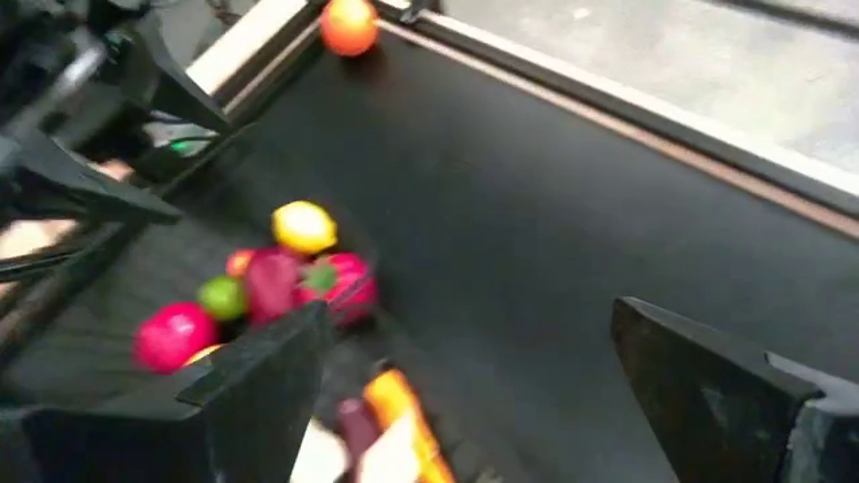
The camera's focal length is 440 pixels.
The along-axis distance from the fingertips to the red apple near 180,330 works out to 0.277 m.
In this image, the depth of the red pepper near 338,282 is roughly 0.411 m.
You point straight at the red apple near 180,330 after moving 0.267 m to the left and 0.178 m down.
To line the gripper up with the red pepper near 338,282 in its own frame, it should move 0.103 m to the left and 0.123 m down.
